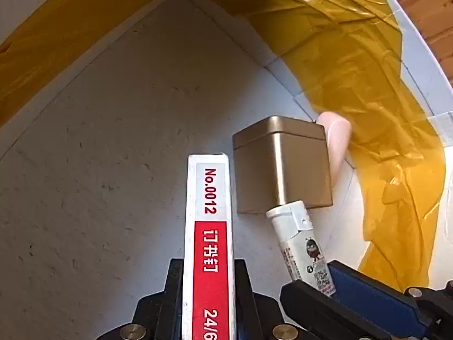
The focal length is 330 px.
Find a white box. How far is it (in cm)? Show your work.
Position in the image: (209, 265)
Opposite edges: (184, 258), (233, 258)
Apparent span = 233 - 184 = 49 px
Real span ~ 1.5 cm
Distance = focal length * real span / apparent span = 330 * 1.5 / 49 = 10.1 cm
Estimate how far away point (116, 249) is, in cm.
16.5
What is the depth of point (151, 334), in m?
0.080
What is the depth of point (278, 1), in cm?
17.7
